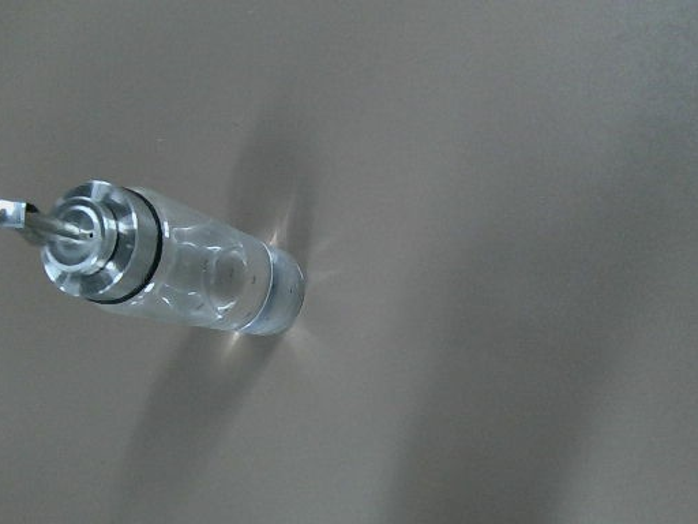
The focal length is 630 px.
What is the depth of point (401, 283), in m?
0.398
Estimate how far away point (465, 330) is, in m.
0.383
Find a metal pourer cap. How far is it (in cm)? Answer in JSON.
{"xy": [100, 239], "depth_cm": 26.2}
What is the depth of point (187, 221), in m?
0.303
